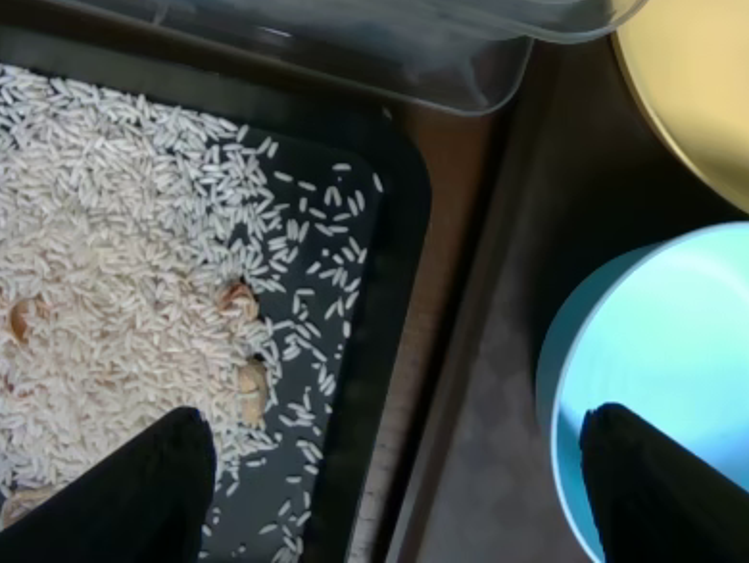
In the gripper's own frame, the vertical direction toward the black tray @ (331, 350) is down.
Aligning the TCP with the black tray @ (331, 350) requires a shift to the left.
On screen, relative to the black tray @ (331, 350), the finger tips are lower.
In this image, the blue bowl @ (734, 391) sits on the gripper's right.
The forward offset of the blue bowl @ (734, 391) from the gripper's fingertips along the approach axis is 108 mm.
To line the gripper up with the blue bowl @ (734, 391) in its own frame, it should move 128 mm right and 87 mm down.
